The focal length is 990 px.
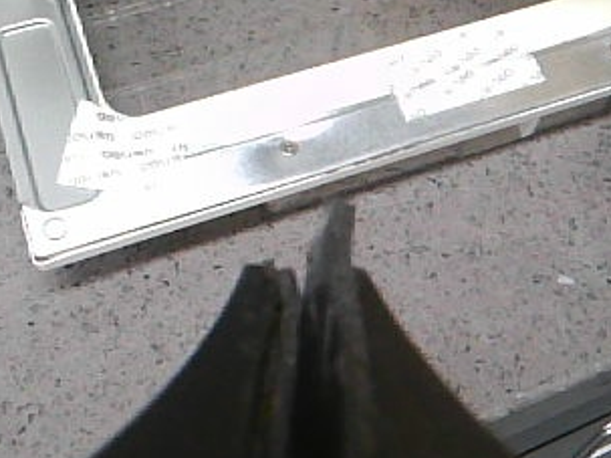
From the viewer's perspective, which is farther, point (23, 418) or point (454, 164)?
point (454, 164)

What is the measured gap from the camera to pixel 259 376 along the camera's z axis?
96mm

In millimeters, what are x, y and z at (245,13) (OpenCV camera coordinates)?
(-23, -83, 375)

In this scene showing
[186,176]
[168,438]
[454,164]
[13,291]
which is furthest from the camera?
[454,164]

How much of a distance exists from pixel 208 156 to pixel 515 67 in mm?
106

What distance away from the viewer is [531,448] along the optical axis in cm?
33.5

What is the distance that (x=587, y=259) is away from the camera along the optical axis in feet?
1.089

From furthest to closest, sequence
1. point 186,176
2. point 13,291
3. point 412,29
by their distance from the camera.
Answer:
point 412,29
point 13,291
point 186,176

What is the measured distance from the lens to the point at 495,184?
345 mm

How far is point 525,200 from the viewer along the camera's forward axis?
342mm

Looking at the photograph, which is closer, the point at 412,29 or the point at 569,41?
the point at 569,41

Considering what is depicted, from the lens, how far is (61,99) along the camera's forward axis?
31.3 cm

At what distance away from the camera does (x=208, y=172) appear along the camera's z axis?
305 mm

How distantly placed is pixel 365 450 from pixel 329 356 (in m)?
0.024

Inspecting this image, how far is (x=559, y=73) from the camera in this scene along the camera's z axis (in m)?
0.323

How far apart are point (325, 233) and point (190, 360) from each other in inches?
2.11

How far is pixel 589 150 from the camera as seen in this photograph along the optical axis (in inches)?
13.81

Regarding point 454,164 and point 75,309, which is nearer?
point 75,309

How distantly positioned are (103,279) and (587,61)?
175mm

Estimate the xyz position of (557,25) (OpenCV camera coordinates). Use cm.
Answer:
(8.6, -6.9, 33.2)

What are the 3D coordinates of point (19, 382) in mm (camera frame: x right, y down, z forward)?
(-87, 46, 312)

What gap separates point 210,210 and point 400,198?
0.073 meters

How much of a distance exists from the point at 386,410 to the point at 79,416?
237 millimetres
